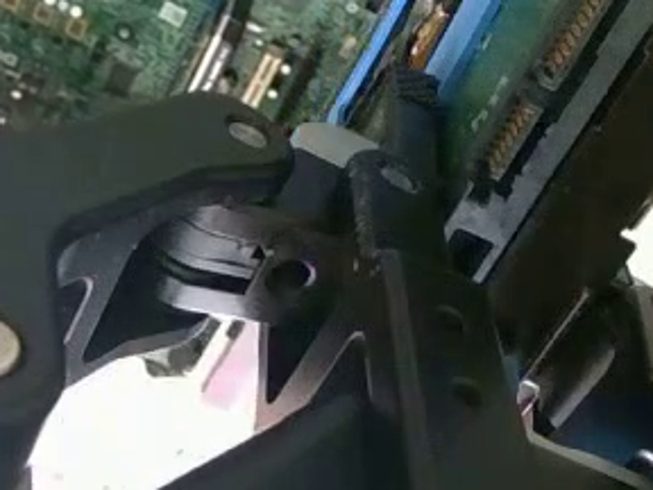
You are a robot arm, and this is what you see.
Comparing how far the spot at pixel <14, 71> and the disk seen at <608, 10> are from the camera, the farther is the spot at pixel <14, 71>.
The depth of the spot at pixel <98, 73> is 0.53 m.
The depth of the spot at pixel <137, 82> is 0.53 m.
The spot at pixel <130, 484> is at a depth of 0.80 m.
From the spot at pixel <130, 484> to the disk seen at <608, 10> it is 0.75 m.
